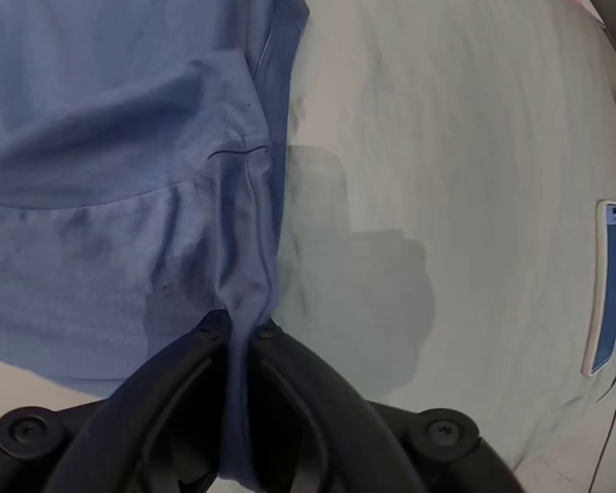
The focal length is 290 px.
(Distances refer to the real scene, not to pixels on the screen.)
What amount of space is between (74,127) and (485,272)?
8.86 inches

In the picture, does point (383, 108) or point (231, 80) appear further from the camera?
point (383, 108)

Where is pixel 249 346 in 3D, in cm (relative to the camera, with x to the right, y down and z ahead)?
(-1.7, 3.2, 8.8)

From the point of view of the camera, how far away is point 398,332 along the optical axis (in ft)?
0.469

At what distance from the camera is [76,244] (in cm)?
11.3

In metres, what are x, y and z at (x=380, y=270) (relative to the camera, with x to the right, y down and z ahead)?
(0.034, 0.012, 0.138)

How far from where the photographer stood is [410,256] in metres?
0.140

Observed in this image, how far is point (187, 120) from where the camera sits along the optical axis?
11.5cm

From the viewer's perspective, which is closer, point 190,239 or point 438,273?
point 190,239

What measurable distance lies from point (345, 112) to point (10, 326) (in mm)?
232

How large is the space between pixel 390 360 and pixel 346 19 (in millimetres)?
181

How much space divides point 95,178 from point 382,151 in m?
0.139

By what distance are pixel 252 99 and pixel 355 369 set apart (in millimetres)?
138

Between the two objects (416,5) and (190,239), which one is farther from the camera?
(416,5)

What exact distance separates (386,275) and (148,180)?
0.120 meters

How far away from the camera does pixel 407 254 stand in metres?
0.140

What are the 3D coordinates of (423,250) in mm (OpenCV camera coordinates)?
(58, 4, 140)

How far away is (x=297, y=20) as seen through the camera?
122mm

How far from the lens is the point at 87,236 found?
114 millimetres

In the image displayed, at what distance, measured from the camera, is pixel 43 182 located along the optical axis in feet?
0.334

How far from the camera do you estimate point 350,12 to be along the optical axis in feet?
0.422
